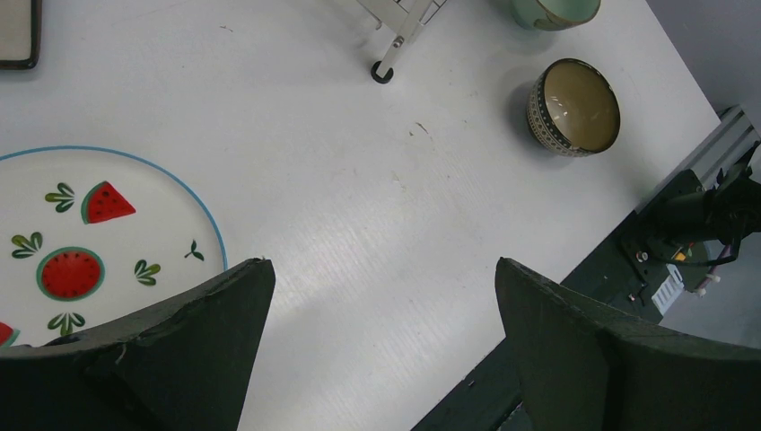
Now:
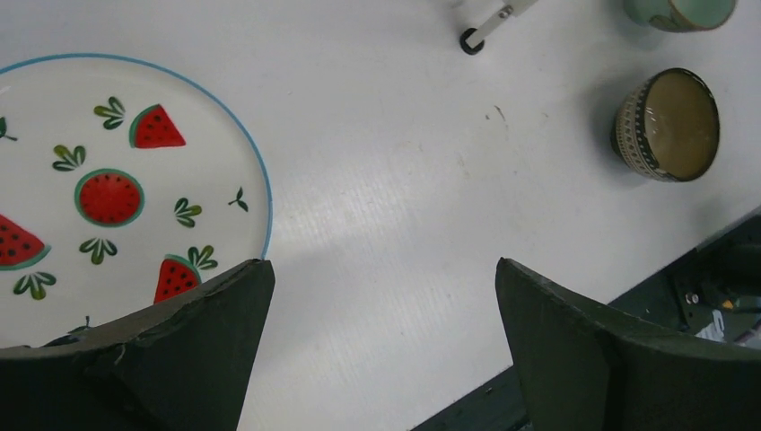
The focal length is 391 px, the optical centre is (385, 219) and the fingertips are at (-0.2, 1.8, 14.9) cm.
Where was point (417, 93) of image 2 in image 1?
[342, 126]
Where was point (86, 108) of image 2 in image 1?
[37, 197]
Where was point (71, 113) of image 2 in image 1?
[23, 205]
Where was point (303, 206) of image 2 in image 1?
[256, 246]
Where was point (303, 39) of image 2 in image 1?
[229, 99]
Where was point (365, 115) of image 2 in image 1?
[298, 154]
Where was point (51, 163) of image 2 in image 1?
[11, 253]
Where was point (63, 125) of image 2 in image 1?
[17, 216]
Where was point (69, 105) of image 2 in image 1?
[20, 198]
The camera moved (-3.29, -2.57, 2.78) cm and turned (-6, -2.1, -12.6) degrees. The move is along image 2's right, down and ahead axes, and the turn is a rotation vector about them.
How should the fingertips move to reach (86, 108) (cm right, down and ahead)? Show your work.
Same point in image 1: (37, 197)
Lens distortion: small
Corrected for the turn = (37, 197) rotated by (6, 2.1, 12.6) degrees = (72, 84)
Disparity in y = 84 - 108 = -24 px
Pixels from centre = 84 - 219 = -135 px
Depth = (focal length * move down - pixels from centre * move ahead) / disparity = (391 * (-2.57) - (-135) * 2.78) / (-24) = (-1004.87 - (-375.3)) / (-24) = -629.57 / (-24) = 26.2 cm
Right of the camera ~ -20.4 cm
Down from the camera ~ -7.6 cm
Offset = (right, down, depth) - fingertips = (-20.4, -7.6, 26.2) - (-0.2, 1.8, 14.9) = (-20.2, -9.4, 11.3) cm
Between the fingers? no
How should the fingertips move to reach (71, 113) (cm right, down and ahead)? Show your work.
Same point in image 1: (23, 205)
Lens distortion: small
Corrected for the turn = (23, 205) rotated by (6, 2.1, 12.6) degrees = (58, 89)
Disparity in y = 89 - 113 = -24 px
Pixels from centre = 89 - 219 = -130 px
Depth = (focal length * move down - pixels from centre * move ahead) / disparity = (391 * (-2.57) - (-130) * 2.78) / (-24) = (-1004.87 - (-361.4)) / (-24) = -643.47 / (-24) = 26.8 cm
Right of the camera ~ -22.0 cm
Down from the camera ~ -7.4 cm
Offset = (right, down, depth) - fingertips = (-22.0, -7.4, 26.8) - (-0.2, 1.8, 14.9) = (-21.8, -9.2, 11.9) cm
Between the fingers? no
